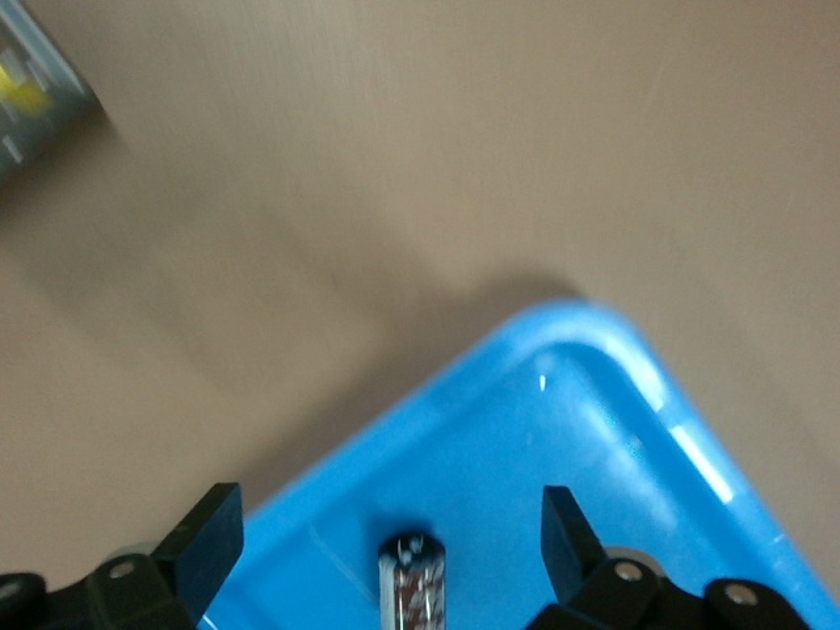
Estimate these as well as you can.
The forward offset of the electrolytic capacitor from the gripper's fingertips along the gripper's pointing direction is 55 mm.
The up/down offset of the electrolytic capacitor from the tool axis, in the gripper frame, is 48 mm down.
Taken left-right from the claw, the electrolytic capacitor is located 5 mm right.
